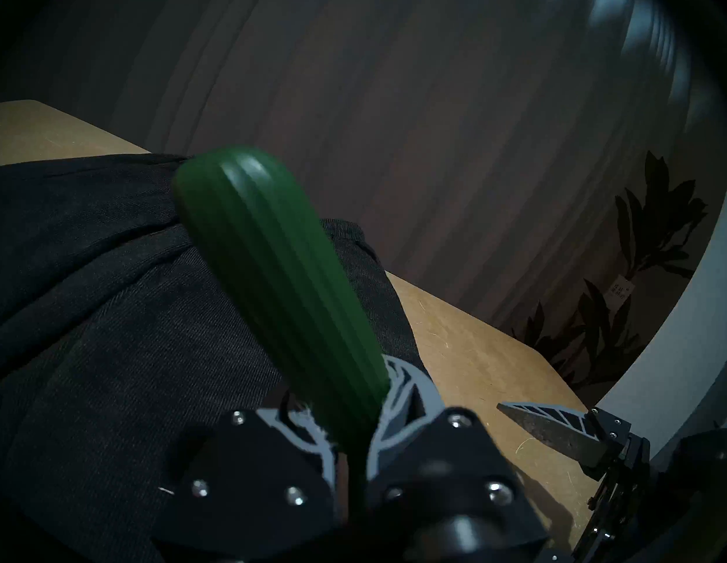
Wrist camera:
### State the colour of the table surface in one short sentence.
The table surface is light brown.

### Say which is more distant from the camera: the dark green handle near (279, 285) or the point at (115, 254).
point at (115, 254)

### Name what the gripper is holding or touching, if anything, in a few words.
A green, ridged, rounded object

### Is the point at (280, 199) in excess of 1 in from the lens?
yes

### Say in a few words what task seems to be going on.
Handling an object above dark cloth

